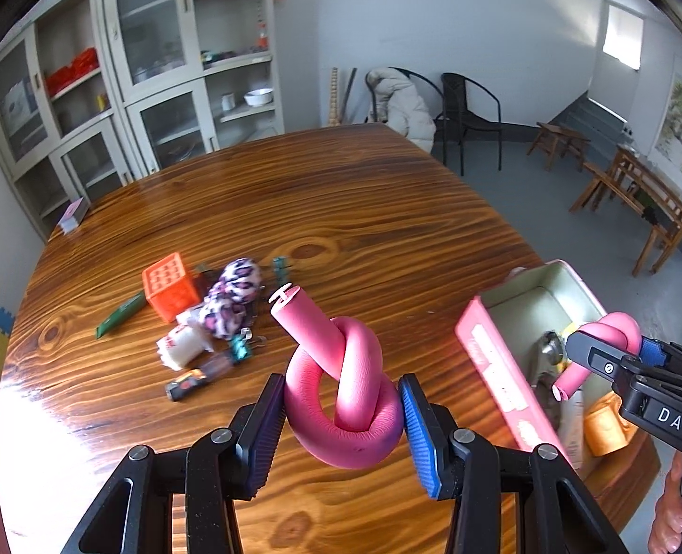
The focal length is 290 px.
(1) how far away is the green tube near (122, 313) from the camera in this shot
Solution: 29.5 cm
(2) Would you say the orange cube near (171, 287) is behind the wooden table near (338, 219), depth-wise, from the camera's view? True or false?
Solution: false
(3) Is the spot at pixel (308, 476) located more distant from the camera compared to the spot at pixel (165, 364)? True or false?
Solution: false
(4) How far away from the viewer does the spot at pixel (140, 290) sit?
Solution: 34.0 cm
